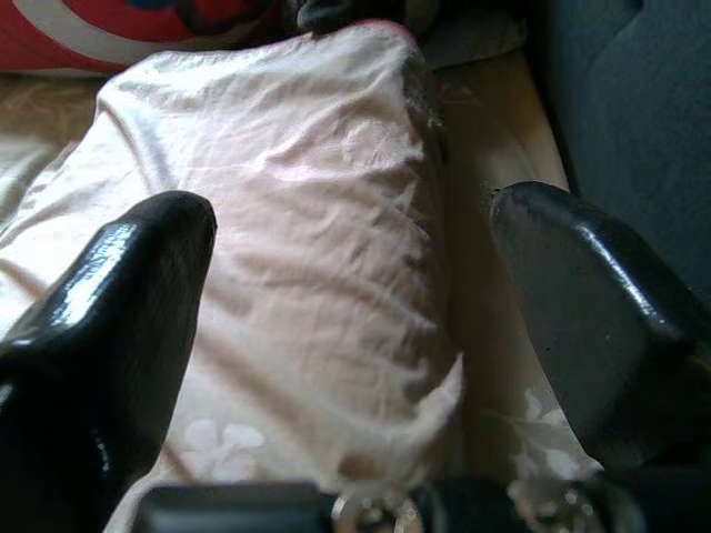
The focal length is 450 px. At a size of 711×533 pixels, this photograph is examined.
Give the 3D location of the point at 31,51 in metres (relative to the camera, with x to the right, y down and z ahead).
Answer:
(-0.437, -0.284, 0.614)

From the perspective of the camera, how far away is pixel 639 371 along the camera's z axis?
0.06 meters

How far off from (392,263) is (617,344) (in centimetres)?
21.7

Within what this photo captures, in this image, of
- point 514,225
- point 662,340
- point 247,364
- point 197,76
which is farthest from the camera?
point 197,76

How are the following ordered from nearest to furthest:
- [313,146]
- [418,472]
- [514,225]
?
[514,225] < [418,472] < [313,146]

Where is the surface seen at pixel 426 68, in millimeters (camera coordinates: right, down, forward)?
(74, -195, 455)

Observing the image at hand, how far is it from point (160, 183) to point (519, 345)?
12.61 inches

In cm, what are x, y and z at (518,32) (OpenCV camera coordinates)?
(21.7, -29.8, 58.6)

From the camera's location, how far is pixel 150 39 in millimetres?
573

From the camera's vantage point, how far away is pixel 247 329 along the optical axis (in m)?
0.25

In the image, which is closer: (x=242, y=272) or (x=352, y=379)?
(x=352, y=379)

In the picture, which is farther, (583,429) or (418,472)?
(418,472)

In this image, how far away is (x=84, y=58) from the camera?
608 mm

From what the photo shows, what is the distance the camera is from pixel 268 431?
0.21m

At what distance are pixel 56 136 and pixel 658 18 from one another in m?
0.69

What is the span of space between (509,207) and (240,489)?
74 mm

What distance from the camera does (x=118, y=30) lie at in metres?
0.57

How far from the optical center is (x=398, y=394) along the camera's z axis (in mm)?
228

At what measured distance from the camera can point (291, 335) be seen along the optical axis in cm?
24.7

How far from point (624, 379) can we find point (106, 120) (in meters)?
0.51

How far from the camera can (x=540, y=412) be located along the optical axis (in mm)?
339

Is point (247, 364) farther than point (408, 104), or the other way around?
point (408, 104)

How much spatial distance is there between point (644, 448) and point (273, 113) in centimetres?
38.0
